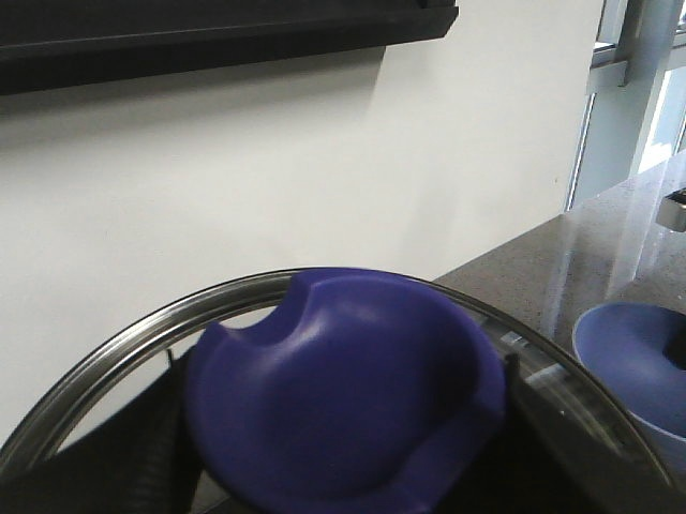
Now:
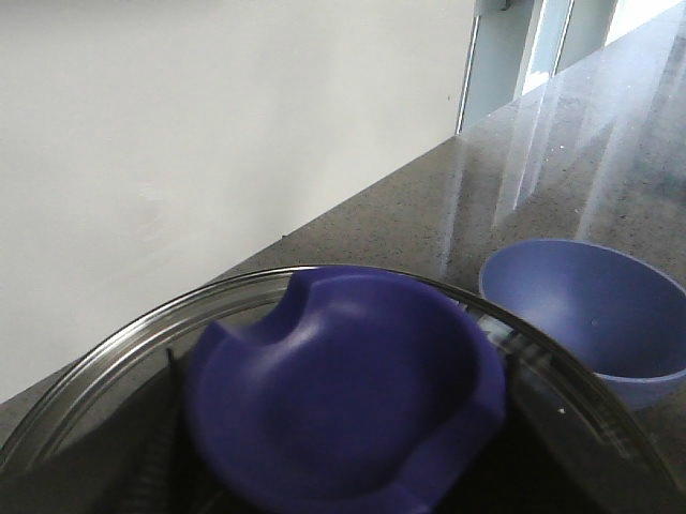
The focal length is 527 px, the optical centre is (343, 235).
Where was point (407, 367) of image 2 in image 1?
moved
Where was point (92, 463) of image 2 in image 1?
on the gripper
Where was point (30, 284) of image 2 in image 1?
hidden
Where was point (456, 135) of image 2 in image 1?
[563, 213]
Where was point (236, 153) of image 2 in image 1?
[366, 229]
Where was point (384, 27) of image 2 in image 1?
[497, 125]
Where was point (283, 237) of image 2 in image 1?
hidden
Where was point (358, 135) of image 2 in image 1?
[468, 214]
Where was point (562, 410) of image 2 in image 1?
on the gripper
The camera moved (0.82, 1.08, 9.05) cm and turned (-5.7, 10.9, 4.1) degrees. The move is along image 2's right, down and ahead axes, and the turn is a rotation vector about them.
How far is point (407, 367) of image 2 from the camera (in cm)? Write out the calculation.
Same point in image 1: it moved, so can't triangulate
Depth by eye ≈ 11.6 cm
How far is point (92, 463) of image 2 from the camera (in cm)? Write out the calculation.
Same point in image 1: it moves with the camera, so can't triangulate
Depth by eye ≈ 7.5 cm
